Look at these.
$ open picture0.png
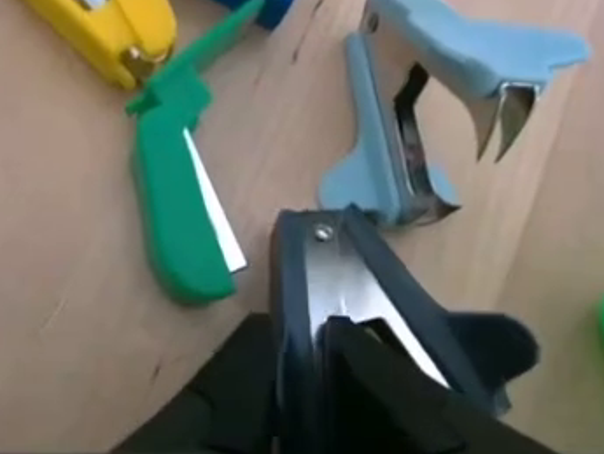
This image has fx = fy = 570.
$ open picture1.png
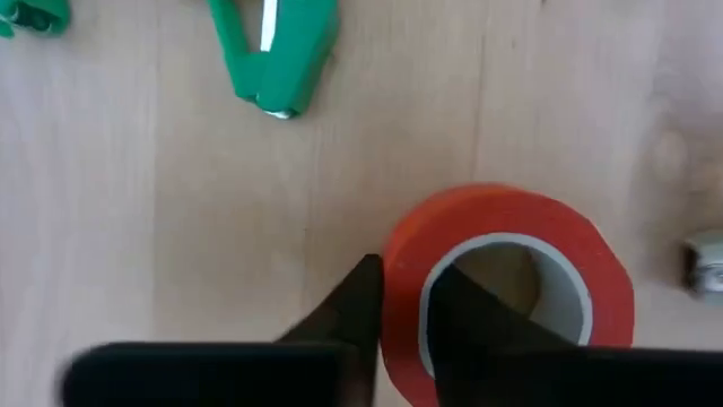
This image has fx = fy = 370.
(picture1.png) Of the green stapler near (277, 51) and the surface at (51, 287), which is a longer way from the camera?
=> The surface at (51, 287).
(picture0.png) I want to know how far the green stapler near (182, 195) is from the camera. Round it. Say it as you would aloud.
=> Eleven centimetres.
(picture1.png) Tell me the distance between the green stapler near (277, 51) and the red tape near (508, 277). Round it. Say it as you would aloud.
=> Nine centimetres.
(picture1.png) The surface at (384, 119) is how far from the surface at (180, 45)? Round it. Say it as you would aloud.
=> Six centimetres.
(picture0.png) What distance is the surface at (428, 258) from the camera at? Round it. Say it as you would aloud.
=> Fourteen centimetres.
